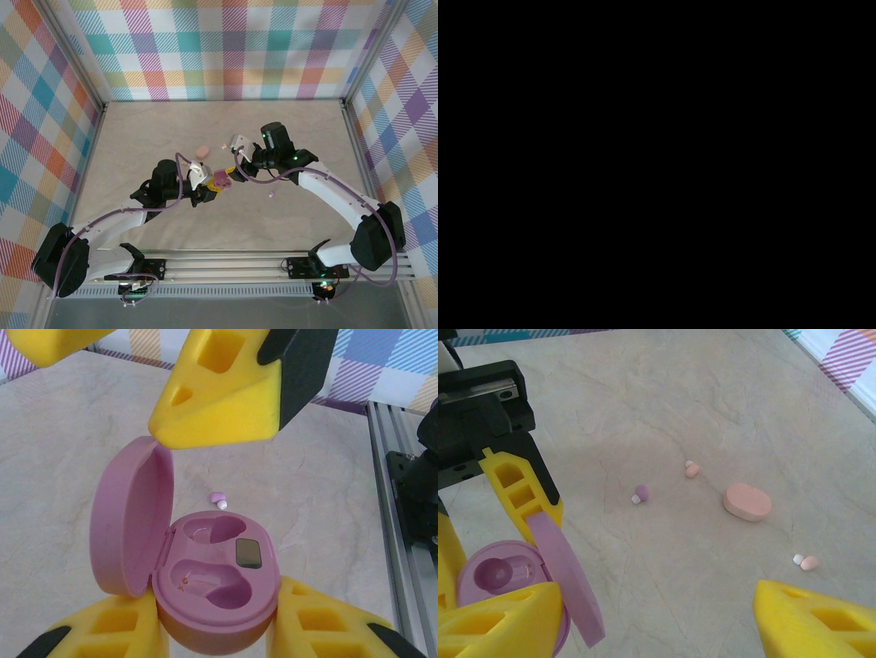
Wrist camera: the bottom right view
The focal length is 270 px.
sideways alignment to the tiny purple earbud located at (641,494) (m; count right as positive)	-0.019
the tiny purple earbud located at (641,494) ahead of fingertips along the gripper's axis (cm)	25.4
